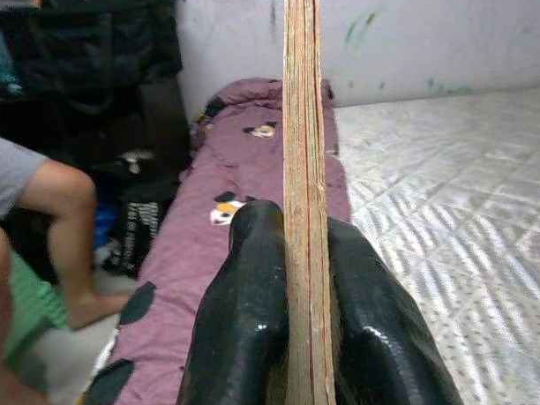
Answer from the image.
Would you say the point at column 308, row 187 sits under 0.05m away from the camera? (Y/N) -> N
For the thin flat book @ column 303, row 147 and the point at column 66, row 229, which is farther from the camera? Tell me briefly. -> Farther: the point at column 66, row 229
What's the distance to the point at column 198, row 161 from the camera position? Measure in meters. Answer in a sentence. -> The depth is 1.088m.
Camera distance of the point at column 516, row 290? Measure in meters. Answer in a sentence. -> It's 0.566m away.
